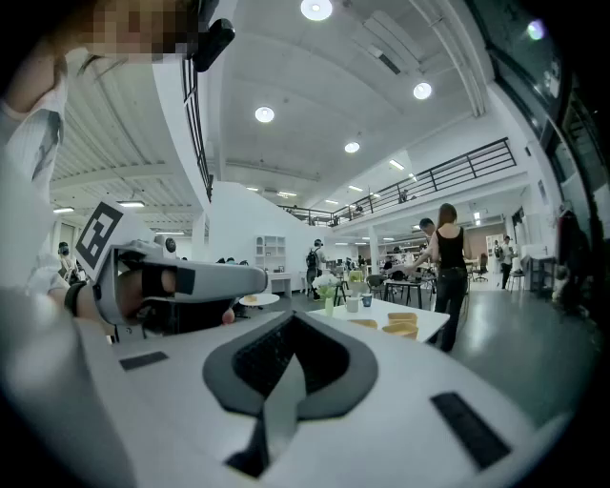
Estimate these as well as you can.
Is pixel (404, 156) in front of pixel (294, 164), as seen from the camera?
Yes
What's the depth to pixel (266, 260)? (Unit: m) Answer in a sentence.
Pixel (266, 260) lies at roughly 4.12 meters from the camera.
Tell me the distance from the viewpoint to pixel (291, 260). (Unit: m) Answer in a sentence.
The photo places pixel (291, 260) at a depth of 4.49 meters.
For pixel (288, 285) and pixel (278, 328), which is farther from the camera? Answer in a sentence.
Of pixel (288, 285) and pixel (278, 328), the more remote from the camera is pixel (288, 285).
What's the distance from my viewpoint to pixel (328, 158)? (Unit: m) Answer in a sentence.
Relative to the camera, pixel (328, 158) sits at a depth of 5.18 meters.
